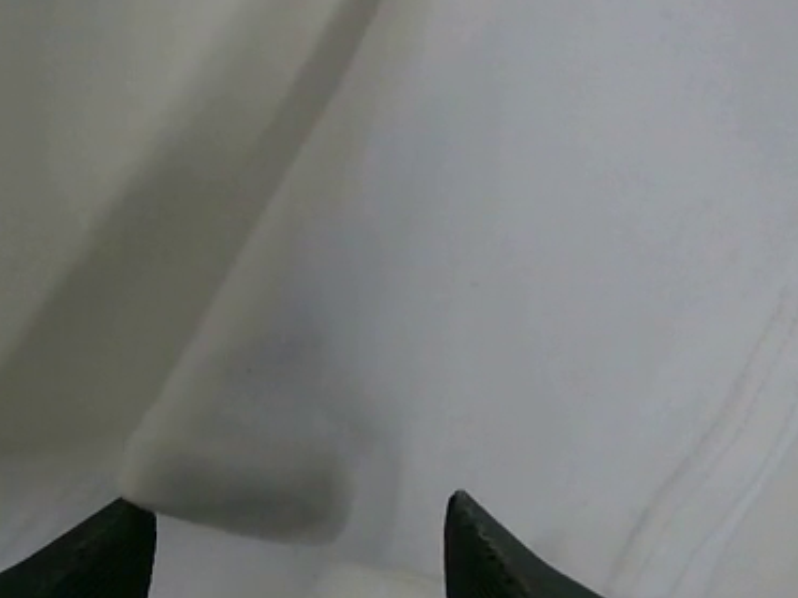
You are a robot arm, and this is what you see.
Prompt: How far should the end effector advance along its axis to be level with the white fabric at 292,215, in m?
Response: 0.052 m

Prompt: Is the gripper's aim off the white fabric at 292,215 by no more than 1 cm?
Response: no

